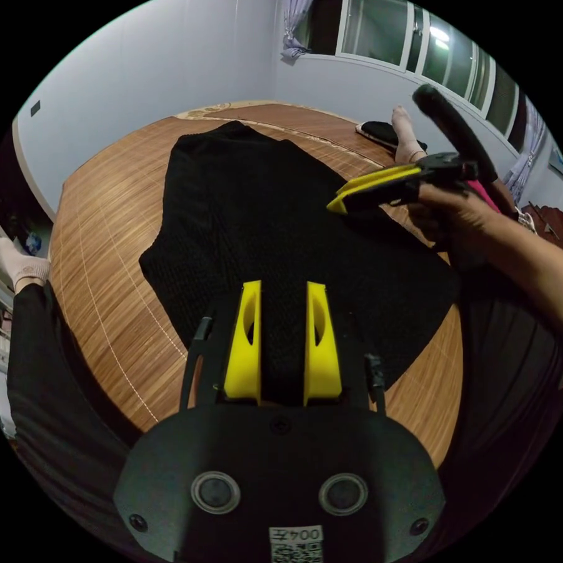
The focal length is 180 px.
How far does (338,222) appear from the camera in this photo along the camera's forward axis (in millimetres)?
258

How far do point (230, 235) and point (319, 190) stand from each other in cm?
18.0

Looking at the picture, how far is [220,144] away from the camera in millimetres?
361

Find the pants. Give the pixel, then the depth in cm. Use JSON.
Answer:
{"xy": [259, 214], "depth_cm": 25.2}

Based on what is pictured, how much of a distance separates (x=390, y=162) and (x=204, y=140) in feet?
2.155

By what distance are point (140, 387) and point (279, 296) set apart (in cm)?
20.0

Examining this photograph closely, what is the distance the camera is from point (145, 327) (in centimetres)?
17.7

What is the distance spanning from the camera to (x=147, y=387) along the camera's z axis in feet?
0.471

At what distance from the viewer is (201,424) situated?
1.65 inches

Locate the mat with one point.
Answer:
(103, 245)

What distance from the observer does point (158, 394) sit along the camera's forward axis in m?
0.143

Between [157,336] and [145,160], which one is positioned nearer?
[157,336]

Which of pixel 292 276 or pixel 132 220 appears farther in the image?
pixel 132 220

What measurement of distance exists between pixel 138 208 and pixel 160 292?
0.258m

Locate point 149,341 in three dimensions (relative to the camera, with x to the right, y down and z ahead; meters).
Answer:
(-0.160, 0.071, 0.170)

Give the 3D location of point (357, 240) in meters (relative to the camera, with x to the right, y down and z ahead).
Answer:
(0.114, -0.062, 0.247)

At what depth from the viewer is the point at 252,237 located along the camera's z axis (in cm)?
23.1

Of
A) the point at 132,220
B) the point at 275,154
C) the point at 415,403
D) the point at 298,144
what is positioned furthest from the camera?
the point at 298,144

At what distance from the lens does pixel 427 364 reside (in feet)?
0.611
